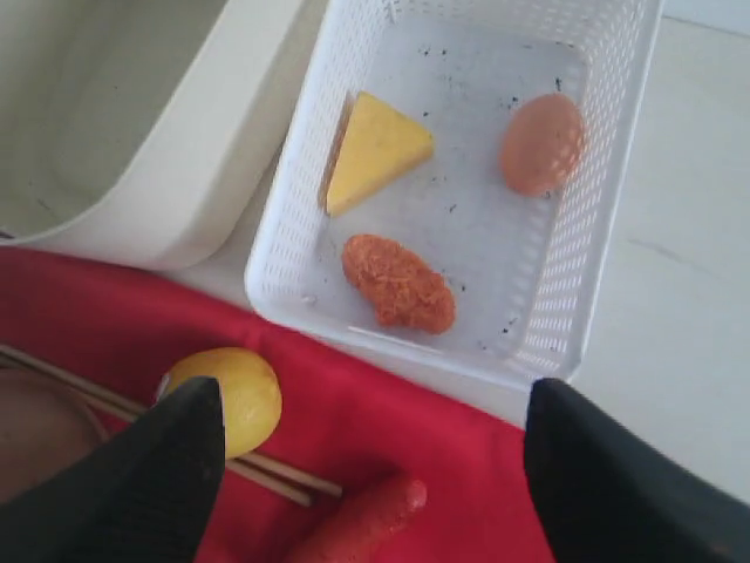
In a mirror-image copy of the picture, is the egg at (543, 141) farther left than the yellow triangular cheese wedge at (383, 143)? yes
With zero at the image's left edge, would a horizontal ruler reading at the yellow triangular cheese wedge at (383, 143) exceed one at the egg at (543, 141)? no
